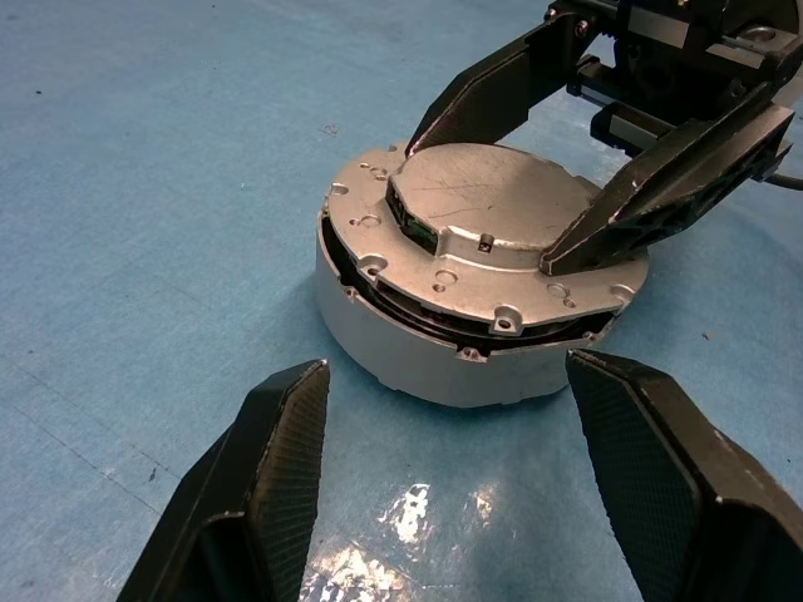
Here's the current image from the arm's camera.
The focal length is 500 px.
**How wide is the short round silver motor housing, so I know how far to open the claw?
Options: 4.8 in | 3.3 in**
3.3 in

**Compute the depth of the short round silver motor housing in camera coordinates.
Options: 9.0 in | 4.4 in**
4.4 in

